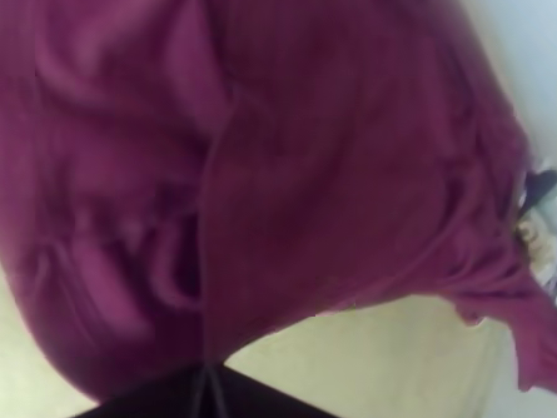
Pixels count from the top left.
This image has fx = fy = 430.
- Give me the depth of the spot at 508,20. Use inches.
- Depth: 24.8 inches.
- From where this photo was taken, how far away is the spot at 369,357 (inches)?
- Close to 10.9 inches.
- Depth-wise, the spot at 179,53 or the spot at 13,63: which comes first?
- Looks like the spot at 13,63.
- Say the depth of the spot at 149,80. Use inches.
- I'd estimate 4.7 inches.
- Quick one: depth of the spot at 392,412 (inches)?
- It's roughly 13.1 inches from the lens.
